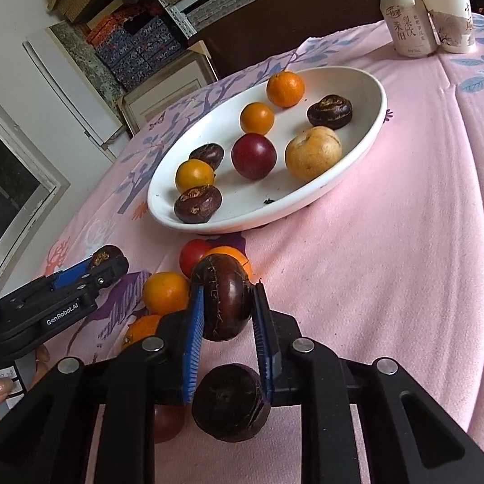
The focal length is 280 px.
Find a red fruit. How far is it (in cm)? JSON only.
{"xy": [253, 153], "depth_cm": 22.5}
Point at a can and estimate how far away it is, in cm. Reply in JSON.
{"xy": [408, 20], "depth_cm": 21.7}
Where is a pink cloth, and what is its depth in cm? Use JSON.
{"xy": [448, 247], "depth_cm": 11.5}
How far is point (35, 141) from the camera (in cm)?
110.5
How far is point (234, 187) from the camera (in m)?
0.253
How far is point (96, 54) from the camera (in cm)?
132.6
